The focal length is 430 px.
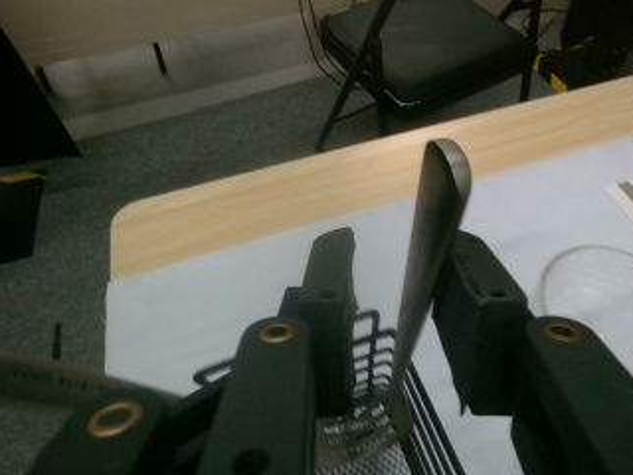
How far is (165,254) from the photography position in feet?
1.226

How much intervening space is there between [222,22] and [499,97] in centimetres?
92.3

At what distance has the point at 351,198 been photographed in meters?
0.389

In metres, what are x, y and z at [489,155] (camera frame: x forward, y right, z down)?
(0.404, 0.169, -0.080)

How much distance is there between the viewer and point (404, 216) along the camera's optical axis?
0.347 meters

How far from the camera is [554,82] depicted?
4.802ft

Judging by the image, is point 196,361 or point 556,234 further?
point 556,234

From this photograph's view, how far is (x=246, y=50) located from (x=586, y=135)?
1.503 meters

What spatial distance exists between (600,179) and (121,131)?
4.746ft

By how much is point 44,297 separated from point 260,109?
0.831 meters

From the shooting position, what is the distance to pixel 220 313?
313 millimetres

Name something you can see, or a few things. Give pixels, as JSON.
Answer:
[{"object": "basket", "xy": [424, 406]}, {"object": "steel cutlery handle", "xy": [440, 187]}]

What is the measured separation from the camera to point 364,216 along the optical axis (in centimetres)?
35.0

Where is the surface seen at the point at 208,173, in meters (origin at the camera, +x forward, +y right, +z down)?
(1.309, -0.317, -0.191)

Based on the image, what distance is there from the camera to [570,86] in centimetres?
140.5

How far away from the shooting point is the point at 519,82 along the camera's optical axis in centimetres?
143.4

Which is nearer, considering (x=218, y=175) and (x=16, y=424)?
(x=16, y=424)

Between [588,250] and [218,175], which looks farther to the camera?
[218,175]
